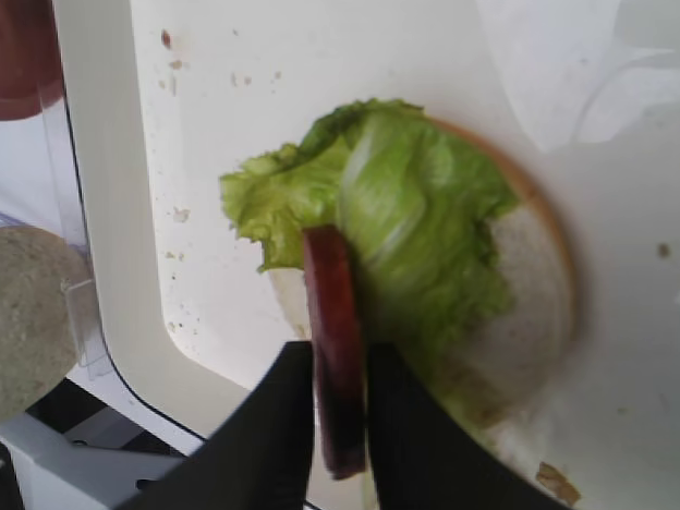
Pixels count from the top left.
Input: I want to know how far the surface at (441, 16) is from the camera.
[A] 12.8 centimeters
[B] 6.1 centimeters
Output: A
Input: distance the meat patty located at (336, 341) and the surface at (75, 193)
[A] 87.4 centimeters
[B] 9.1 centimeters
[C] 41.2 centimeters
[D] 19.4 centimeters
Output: D
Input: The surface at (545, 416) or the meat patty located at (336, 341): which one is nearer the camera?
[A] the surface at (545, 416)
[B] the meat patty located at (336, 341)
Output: B
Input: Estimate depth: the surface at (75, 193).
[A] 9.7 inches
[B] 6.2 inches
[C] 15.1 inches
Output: A
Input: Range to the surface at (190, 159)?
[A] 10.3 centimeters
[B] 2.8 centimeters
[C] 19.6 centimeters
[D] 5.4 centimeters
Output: C
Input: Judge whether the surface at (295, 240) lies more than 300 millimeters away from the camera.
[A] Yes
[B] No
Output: B
